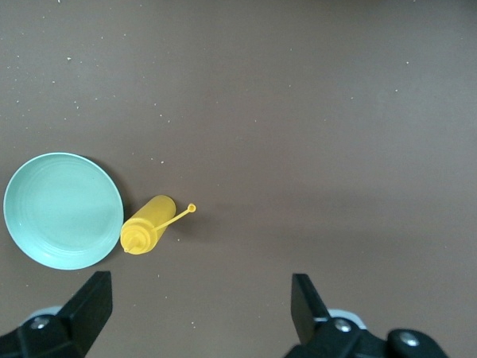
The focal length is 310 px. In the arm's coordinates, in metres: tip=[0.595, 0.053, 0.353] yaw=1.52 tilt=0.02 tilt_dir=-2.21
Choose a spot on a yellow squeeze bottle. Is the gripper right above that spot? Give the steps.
Yellow squeeze bottle: pixel (141, 231)
Where the gripper would land: (220, 182)
Error right in the picture ≈ -0.093 m
Error up in the picture ≈ -0.039 m
Picture right, in the arm's axes = (cos(yaw), sin(yaw)) = (cos(1.52), sin(1.52)) = (0.051, 0.999)
Picture up, in the arm's axes = (-sin(yaw), cos(yaw)) = (-0.999, 0.051)
Move = error right × picture right + error up × picture up = -0.093 × (0.051, 0.999) + (-0.039) × (-0.999, 0.051) = (0.034, -0.095) m
Goal = tip + move = (0.595, 0.053) + (0.034, -0.095) = (0.629, -0.042) m
Length of the move = √(0.034² + (-0.095)²) = 0.101 m
Lined up (within 0.02 m)? 0.101 ≥ 0.02, so no
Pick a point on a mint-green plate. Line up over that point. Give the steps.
Mint-green plate: pixel (62, 203)
Where the gripper would land: (220, 182)
Error right in the picture ≈ -0.269 m
Error up in the picture ≈ -0.033 m
Picture right, in the arm's axes = (cos(yaw), sin(yaw)) = (cos(1.52), sin(1.52)) = (0.051, 0.999)
Picture up, in the arm's axes = (-sin(yaw), cos(yaw)) = (-0.999, 0.051)
Move = error right × picture right + error up × picture up = -0.269 × (0.051, 0.999) + (-0.033) × (-0.999, 0.051) = (0.019, -0.270) m
Goal = tip + move = (0.595, 0.053) + (0.019, -0.270) = (0.614, -0.217) m
Length of the move = √(0.019² + (-0.270)²) = 0.271 m
Lined up before the move (within 0.02 m)? 0.271 ≥ 0.02, so no
